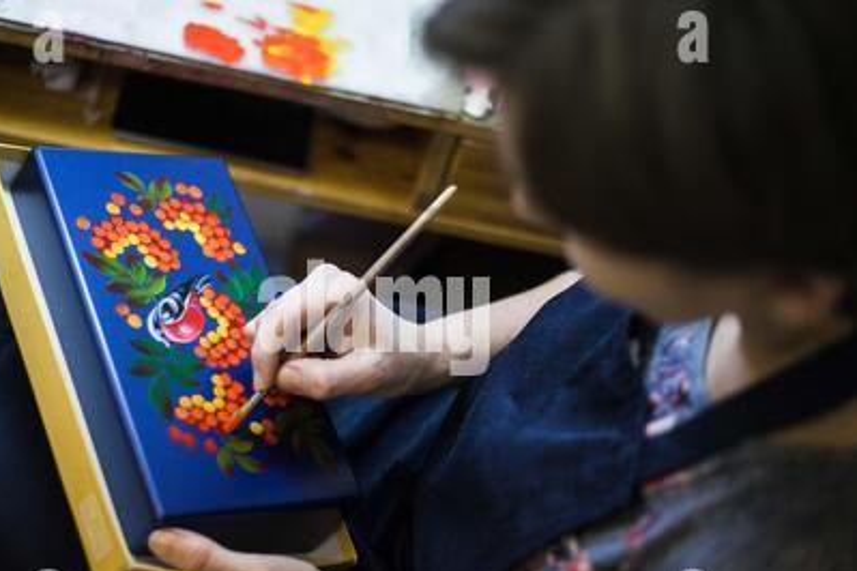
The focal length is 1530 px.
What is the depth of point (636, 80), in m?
0.620
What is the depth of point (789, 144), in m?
0.622
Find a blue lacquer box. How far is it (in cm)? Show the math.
Location: (175, 350)
Opposite edges: (80, 153), (269, 548)
Apparent size = √((269 - 80)² + (548 - 153)²) = 438 px
Actual size ≈ 24.2 cm
Distance from the camera = focal length × actual size / apparent size = 1530 × 24.2 / 438 = 84.5 cm
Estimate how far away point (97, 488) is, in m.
0.786
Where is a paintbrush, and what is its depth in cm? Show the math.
Location: (353, 295)
Opposite edges: (226, 432), (454, 187)
Apparent size = √((454 - 226)² + (432 - 187)²) = 335 px
Actual size ≈ 18.3 cm
Distance from the camera = focal length × actual size / apparent size = 1530 × 18.3 / 335 = 83.6 cm
